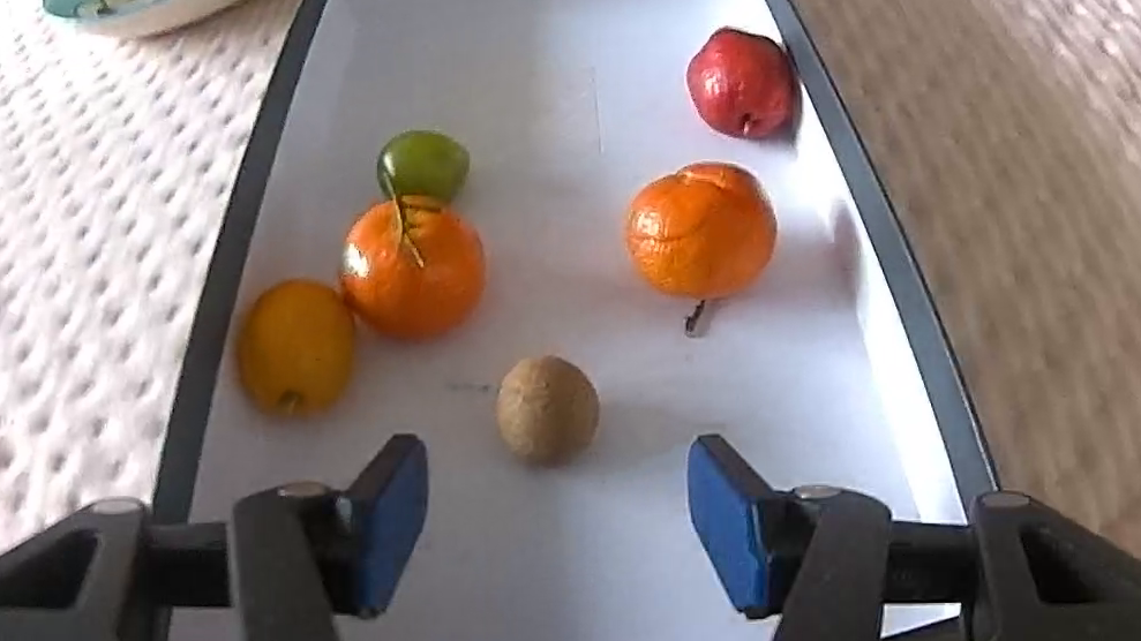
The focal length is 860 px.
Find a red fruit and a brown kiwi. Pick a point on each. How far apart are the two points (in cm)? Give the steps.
Red fruit: at (737, 80), depth: about 25.5 cm
Brown kiwi: at (547, 408), depth: about 19.1 cm
Gap across the image: about 10.5 cm
Depth gap = 25.5 - 19.1 = 6.4 cm
Total distance = sqrt(gap across the image^2 + depth gap^2) = sqrt(10.5^2 + 6.4^2) = 12.3 cm
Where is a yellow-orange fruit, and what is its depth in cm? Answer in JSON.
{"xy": [297, 345], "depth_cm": 21.2}
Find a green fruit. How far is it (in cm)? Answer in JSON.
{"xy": [420, 164], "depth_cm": 25.9}
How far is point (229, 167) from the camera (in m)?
0.320
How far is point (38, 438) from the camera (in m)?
0.240
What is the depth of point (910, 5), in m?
0.317
